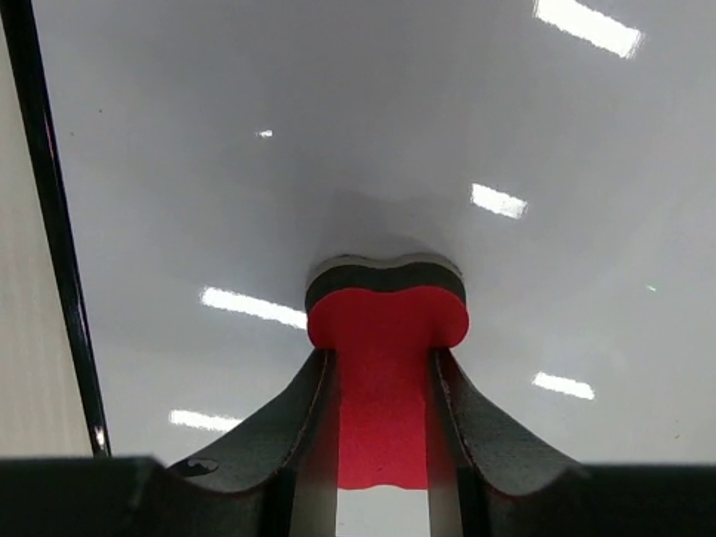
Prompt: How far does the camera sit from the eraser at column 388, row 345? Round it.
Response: About 14 cm.

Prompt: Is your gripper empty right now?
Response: No, the gripper is holding something.

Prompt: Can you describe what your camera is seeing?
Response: A dark gripper holds a red and black eraser against a glossy whiteboard with a black edge on the left and bright light reflections across it.

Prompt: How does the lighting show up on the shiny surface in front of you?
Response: As bright white reflections.

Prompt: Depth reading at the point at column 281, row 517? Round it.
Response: About 7 cm.

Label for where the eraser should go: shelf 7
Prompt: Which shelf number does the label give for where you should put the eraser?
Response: The label says shelf 7.

